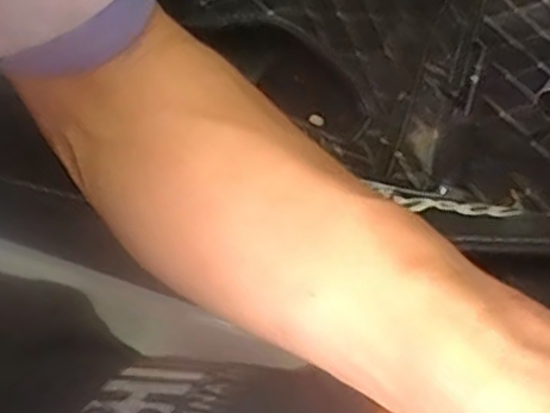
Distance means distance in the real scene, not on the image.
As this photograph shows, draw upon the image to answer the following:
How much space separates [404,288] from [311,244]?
4.2cm

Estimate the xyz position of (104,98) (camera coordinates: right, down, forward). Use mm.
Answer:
(-71, -45, 314)

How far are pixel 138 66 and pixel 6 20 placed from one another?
0.173ft

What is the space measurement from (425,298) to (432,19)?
1.574 feet

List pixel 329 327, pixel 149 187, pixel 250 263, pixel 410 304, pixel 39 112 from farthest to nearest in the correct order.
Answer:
pixel 39 112 > pixel 149 187 > pixel 250 263 > pixel 329 327 > pixel 410 304

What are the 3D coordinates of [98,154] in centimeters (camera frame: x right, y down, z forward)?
(-7.4, -2.2, 31.6)

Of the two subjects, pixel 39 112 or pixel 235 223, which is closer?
pixel 235 223

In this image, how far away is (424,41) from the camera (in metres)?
0.607

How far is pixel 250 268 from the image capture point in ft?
0.809

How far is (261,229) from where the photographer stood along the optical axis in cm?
24.5

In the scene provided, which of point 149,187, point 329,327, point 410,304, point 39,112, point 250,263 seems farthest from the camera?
point 39,112

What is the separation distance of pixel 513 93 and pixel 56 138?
0.392m

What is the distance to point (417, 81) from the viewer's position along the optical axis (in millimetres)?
582

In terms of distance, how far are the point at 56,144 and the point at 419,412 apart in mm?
220

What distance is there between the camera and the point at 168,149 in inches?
11.21

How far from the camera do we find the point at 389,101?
0.557 m

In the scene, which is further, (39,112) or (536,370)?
(39,112)

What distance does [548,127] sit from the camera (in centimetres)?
57.0

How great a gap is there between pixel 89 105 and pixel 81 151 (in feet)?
0.070

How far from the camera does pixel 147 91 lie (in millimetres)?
303

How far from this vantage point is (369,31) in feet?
1.907

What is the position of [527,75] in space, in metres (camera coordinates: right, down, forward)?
(0.209, -0.108, 0.606)

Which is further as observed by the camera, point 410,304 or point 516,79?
point 516,79
